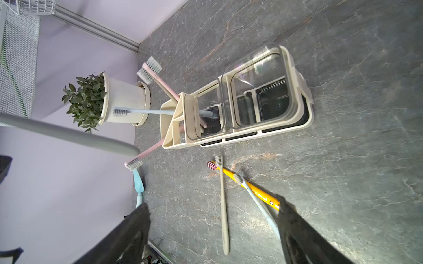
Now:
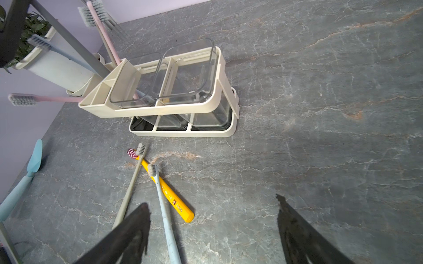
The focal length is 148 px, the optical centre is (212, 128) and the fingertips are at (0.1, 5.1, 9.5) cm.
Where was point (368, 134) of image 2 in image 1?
out of view
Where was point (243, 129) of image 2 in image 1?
[323, 114]
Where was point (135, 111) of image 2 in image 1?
[212, 139]
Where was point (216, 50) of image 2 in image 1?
[280, 51]
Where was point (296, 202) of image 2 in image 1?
out of view
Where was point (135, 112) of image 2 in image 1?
[214, 140]
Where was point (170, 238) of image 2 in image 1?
[279, 232]
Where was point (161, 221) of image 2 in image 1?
[263, 219]
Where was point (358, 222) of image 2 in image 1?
out of view
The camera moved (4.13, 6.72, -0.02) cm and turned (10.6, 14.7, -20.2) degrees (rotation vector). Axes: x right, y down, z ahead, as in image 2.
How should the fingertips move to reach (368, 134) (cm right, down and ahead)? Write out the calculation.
In image 1: out of view, so can't triangulate
Depth ≈ 17.8 cm
Right of the camera = (x - centre x) * depth / focal length = (368 - 212) * 17.8 / 148 = 18.8 cm
Down from the camera = (y - centre y) * depth / focal length = (134 - 128) * 17.8 / 148 = 0.7 cm
Offset = (right, down, depth) - fingertips = (18.8, 0.7, 17.8) - (0.1, 5.1, 9.5) = (18.7, -4.4, 8.3) cm
Is that point where the fingertips would close? no
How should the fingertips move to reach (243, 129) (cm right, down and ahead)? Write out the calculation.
In image 1: (323, 114)
Lens distortion: small
Without the rotation = (323, 114) rotated by (-10.6, -14.7, 20.2) degrees = (268, 170)
Shift in y = 170 - 129 = 41 px
Pixels from centre = 170 - 128 = 42 px
Depth = (focal length * move down - pixels from centre * move ahead) / shift = (148 * 6.72 - 42 * (-0.02)) / 41 = (994.56 - (-0.84)) / 41 = 995.4 / 41 = 24.3 cm
Right of the camera = (x - centre x) * depth / focal length = (243 - 212) * 24.3 / 148 = 5.1 cm
Down from the camera = (y - centre y) * depth / focal length = (129 - 128) * 24.3 / 148 = 0.2 cm
Offset = (right, down, depth) - fingertips = (5.1, 0.2, 24.3) - (0.1, 5.1, 9.5) = (5.0, -4.9, 14.8) cm
Is that point where the fingertips would close? no
